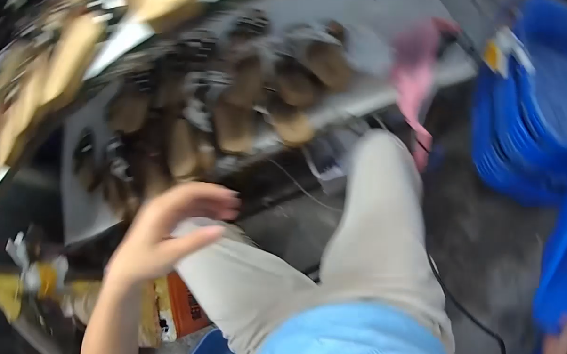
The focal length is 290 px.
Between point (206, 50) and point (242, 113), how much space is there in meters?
0.297

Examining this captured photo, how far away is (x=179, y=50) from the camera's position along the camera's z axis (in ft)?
2.220

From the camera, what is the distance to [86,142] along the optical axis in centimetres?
76.9

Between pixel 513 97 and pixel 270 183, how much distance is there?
0.807 metres

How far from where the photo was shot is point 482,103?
0.698 metres

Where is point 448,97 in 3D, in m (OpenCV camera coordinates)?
(0.583, -0.297, 0.899)

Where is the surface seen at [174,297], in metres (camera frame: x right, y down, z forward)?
(-0.343, 0.351, 0.778)

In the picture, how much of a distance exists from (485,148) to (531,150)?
20.7 cm

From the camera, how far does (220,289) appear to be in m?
0.554

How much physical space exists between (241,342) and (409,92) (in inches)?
24.01

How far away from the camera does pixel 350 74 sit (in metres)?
0.596

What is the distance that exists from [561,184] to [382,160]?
1.527 ft

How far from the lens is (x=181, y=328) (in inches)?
29.19

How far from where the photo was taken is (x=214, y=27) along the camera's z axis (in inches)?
29.20

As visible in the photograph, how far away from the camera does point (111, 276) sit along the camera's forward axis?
257 mm

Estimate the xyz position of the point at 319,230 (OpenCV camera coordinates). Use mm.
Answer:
(134, 200, 1084)

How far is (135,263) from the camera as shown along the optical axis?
0.257 metres
